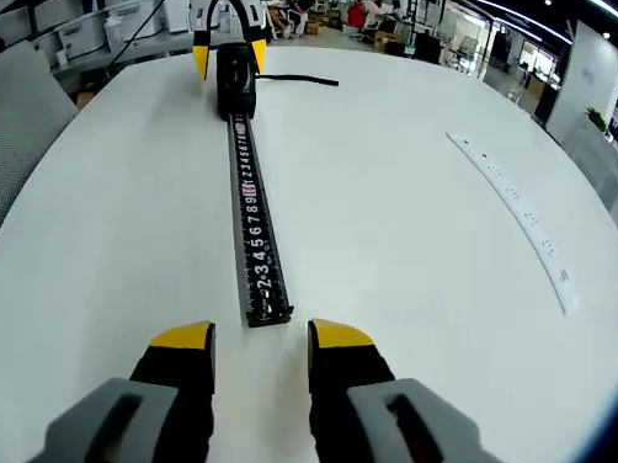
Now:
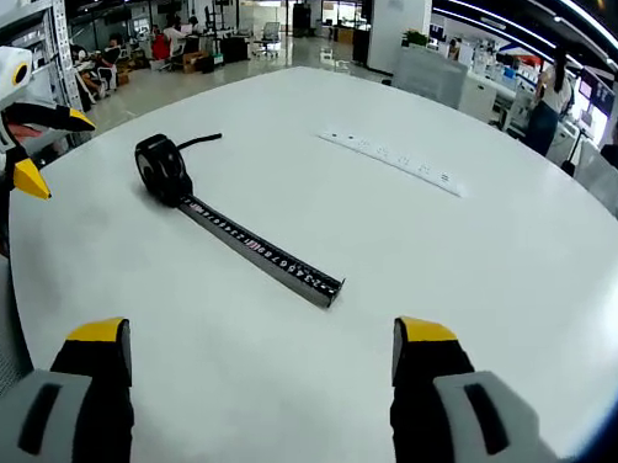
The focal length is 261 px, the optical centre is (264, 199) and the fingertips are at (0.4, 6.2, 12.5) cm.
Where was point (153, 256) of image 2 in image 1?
[168, 155]
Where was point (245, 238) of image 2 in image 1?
[250, 178]
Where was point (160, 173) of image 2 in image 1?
[224, 79]
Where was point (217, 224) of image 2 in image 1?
[239, 151]
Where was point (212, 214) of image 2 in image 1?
[247, 140]
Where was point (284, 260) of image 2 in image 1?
[260, 227]
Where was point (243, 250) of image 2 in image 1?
[234, 189]
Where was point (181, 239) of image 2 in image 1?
[203, 152]
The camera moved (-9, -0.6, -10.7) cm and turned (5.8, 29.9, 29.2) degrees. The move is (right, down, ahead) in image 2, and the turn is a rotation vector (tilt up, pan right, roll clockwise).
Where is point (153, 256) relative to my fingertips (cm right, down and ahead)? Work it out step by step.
In image 1: (168, 155)
Lens distortion: small
With the camera's turn undone = (168, 155) rotated by (-5.8, -29.9, -29.2) degrees = (-49, 290)
Shift in x = -49 - 153 = -202 px
Pixels from centre = -49 - 264 = -313 px
Depth = (focal length * move right - pixels from centre * move ahead) / shift = (261 * (-9) - (-313) * (-10.7)) / (-202) = (-2349 - 3349.1) / (-202) = -5698.1 / (-202) = 28.2 cm
Right of the camera: about -13.1 cm
Down from the camera: about 6.7 cm
From the fingertips = (right, down, depth) - fingertips = (-13.1, 6.7, 28.2) - (0.4, 6.2, 12.5) = (-13.5, 0.5, 15.7) cm
If I closed now, would that point be between the fingertips? no
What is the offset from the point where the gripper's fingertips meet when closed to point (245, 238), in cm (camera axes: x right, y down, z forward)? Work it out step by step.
In image 1: (250, 178)
Lens distortion: small
With the camera's turn undone = (250, 178) rotated by (-5.8, -29.9, -29.2) degrees = (98, 253)
Shift in x = 98 - 245 = -147 px
Pixels from centre = 98 - 264 = -166 px
Depth = (focal length * move right - pixels from centre * move ahead) / shift = (261 * (-9) - (-166) * (-10.7)) / (-147) = (-2349 - 1776.2) / (-147) = -4125.2 / (-147) = 28.1 cm
Right of the camera = (x - centre x) * depth / focal length = (245 - 264) * 28.1 / 261 = -2.0 cm
Down from the camera = (y - centre y) * depth / focal length = (238 - 199) * 28.1 / 261 = 4.2 cm
From the fingertips = (right, down, depth) - fingertips = (-2.0, 4.2, 28.1) - (0.4, 6.2, 12.5) = (-2.4, -2.0, 15.6) cm
If I closed now, would that point be between the fingertips? no
